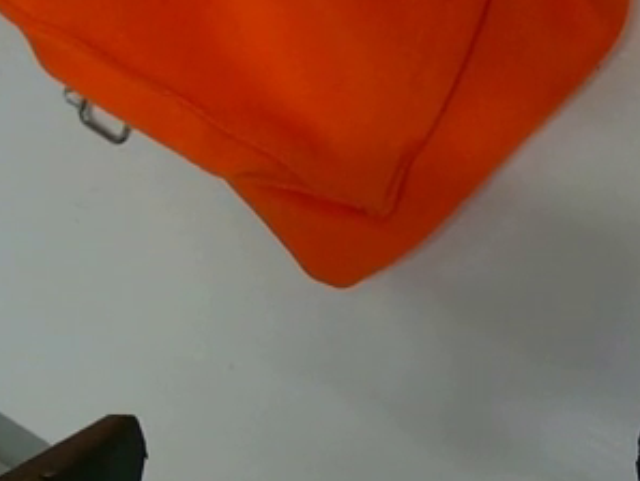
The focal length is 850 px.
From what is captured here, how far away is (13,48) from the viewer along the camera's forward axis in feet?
1.21

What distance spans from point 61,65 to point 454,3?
4.53 inches

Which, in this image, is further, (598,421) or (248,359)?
(248,359)

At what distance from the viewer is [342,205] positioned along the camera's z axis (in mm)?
261

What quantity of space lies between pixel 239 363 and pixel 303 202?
0.319 feet

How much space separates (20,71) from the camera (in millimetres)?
369

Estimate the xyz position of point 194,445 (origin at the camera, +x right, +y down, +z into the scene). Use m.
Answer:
(-0.052, 0.086, 0.353)

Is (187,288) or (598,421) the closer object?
(598,421)

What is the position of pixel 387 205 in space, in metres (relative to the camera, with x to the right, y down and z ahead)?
(0.021, -0.010, 0.256)

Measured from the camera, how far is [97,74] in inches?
10.08

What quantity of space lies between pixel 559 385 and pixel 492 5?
122mm

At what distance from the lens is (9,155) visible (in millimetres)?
379

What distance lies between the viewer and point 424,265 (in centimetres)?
29.1

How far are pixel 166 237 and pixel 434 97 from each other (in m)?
0.14

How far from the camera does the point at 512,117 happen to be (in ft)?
0.82

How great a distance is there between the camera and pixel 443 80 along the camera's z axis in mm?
249

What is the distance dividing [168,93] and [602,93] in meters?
0.13

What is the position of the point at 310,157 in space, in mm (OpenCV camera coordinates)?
(-2, -24, 256)

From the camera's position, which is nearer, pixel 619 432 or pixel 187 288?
pixel 619 432

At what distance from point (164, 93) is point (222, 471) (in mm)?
166

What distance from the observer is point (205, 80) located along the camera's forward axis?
0.26 m
